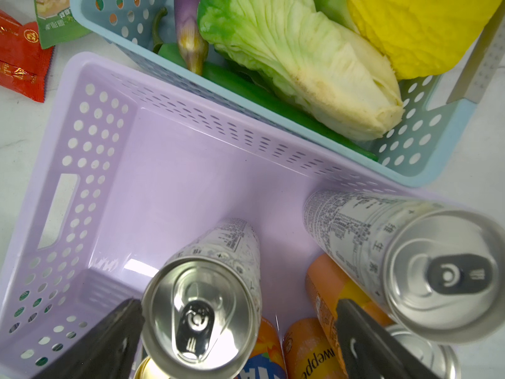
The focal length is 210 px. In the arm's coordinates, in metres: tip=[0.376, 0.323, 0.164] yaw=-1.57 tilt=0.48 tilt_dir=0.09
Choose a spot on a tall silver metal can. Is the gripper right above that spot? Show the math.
Tall silver metal can: at (203, 315)
Going straight down, the gripper lands at: (241, 309)
Error right in the image ~ -0.017 m
Error up in the image ~ -0.002 m
Image right, in the arm's axes = (cos(yaw), sin(yaw)) = (cos(-1.57), sin(-1.57)) = (0.001, -1.000)
Image up, in the arm's axes = (-sin(yaw), cos(yaw)) = (1.000, 0.001)
Move = error right * image right + error up * image up = -0.017 * (0.001, -1.000) + (-0.002) * (1.000, 0.001) = (-0.002, 0.017) m
Target = tip + move = (0.376, 0.323) + (-0.002, 0.017) = (0.374, 0.340) m
Distance to move = sqrt((-0.002)**2 + 0.017**2) = 0.017 m
Lined up (within 0.02 m)? 0.017 < 0.02, so yes
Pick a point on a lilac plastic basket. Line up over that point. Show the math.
Lilac plastic basket: at (75, 183)
Going straight down, the gripper lands at: (241, 309)
Error right in the image ~ -0.163 m
Error up in the image ~ 0.056 m
Image right, in the arm's axes = (cos(yaw), sin(yaw)) = (cos(-1.57), sin(-1.57)) = (0.001, -1.000)
Image up, in the arm's axes = (-sin(yaw), cos(yaw)) = (1.000, 0.001)
Move = error right * image right + error up * image up = -0.163 * (0.001, -1.000) + 0.056 * (1.000, 0.001) = (0.056, 0.163) m
Target = tip + move = (0.376, 0.323) + (0.056, 0.163) = (0.432, 0.486) m
Distance to move = sqrt(0.056**2 + 0.163**2) = 0.172 m
Lined up before moving (within 0.02 m)? 0.172 >= 0.02, so no
